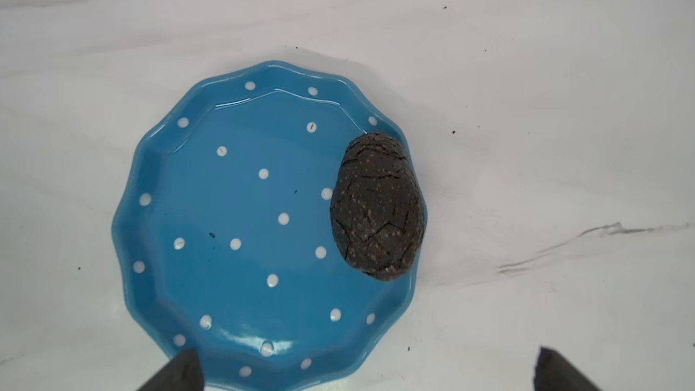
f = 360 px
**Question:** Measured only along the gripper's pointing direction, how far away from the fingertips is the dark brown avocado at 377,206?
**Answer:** 9.8 cm

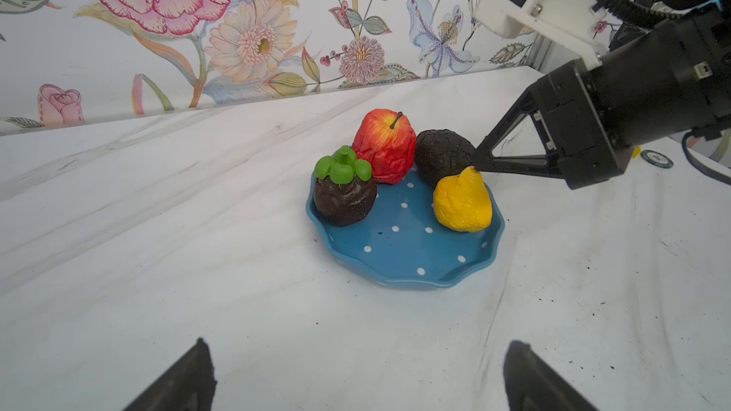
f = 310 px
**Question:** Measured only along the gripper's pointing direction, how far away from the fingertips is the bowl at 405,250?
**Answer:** 16.7 cm

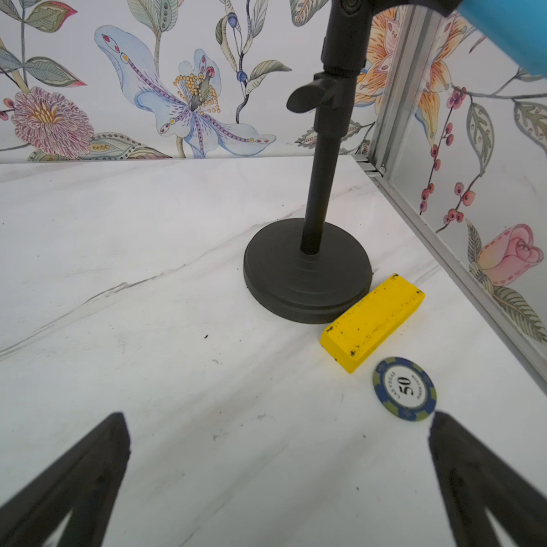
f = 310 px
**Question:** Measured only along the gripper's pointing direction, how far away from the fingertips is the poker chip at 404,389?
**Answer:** 8.4 cm

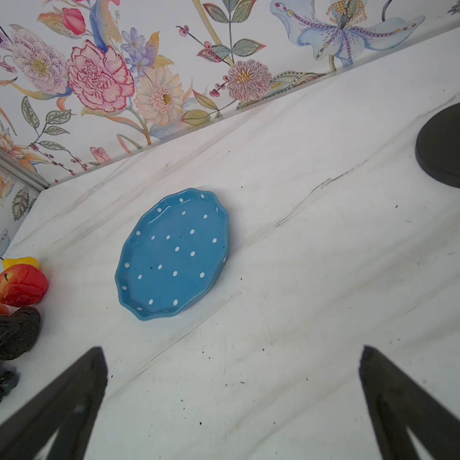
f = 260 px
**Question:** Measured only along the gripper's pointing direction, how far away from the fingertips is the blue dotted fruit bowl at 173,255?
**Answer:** 25.9 cm

